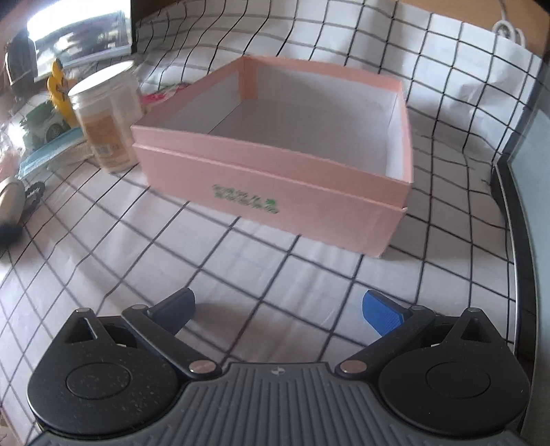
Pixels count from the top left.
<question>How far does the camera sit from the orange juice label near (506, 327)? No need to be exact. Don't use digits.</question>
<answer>orange juice label not visible</answer>
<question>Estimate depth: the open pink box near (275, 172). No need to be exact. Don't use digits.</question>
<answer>fifteen centimetres</answer>
